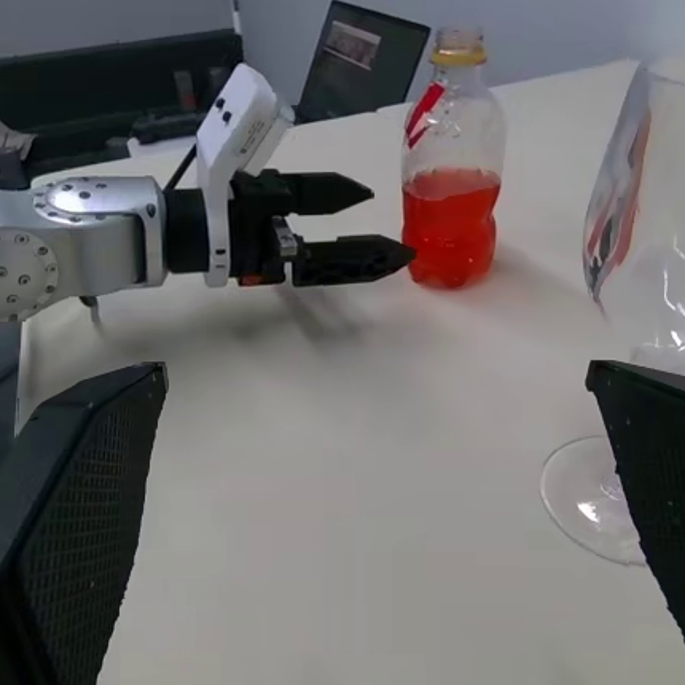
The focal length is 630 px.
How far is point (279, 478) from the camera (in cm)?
30.1
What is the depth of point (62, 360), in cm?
39.2
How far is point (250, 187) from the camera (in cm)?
33.5
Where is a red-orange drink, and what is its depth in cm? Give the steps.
Position in the image: (448, 230)
Edge pixels: (403, 228), (494, 228)
Size in pixels = 494 - 403 = 91 px
Physical size ≈ 5.7 cm
Distance = focal length * physical size / size in pixels = 630 * 5.7 / 91 = 39.5 cm
